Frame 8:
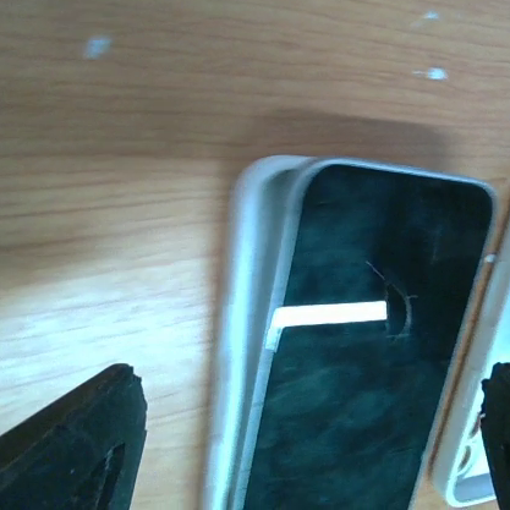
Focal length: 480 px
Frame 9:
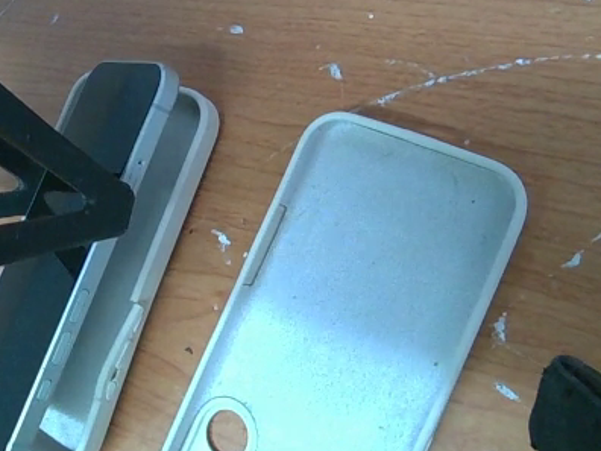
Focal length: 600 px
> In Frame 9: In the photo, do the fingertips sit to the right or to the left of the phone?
right
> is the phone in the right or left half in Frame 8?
right
